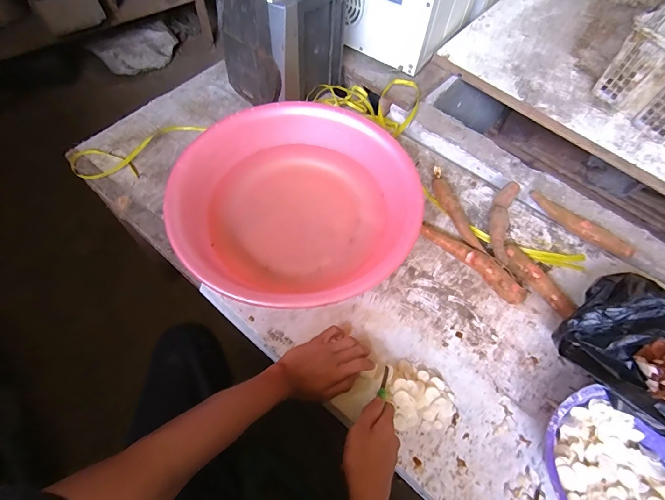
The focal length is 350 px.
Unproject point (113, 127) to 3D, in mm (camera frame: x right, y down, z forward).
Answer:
(-520, -289, 816)

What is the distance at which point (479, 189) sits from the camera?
756mm

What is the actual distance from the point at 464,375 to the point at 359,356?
0.178 m

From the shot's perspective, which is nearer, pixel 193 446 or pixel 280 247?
pixel 193 446

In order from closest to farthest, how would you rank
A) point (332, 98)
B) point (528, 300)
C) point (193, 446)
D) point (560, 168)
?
point (193, 446)
point (528, 300)
point (332, 98)
point (560, 168)

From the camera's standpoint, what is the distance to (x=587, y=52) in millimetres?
918

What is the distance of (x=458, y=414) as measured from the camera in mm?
543

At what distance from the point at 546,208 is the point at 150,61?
206.0 centimetres

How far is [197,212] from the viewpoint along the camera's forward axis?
0.627 metres

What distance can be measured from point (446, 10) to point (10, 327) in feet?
4.801

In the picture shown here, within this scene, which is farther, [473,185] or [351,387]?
[473,185]

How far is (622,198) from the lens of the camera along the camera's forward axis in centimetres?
146.1

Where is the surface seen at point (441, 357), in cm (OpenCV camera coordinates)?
(17.5, 17.3, 58.2)

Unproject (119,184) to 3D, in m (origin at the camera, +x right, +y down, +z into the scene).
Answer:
(-0.450, -0.137, 0.728)

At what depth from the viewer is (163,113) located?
2.824ft

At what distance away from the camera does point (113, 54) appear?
1.772 m

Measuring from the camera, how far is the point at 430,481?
0.506 meters

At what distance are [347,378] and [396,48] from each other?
75.2cm

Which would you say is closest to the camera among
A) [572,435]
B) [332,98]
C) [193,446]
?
[193,446]

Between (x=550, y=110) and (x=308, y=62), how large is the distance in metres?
0.550

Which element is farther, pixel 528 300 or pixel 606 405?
pixel 528 300

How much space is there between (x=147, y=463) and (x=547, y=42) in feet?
3.904

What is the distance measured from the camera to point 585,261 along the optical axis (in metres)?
0.682
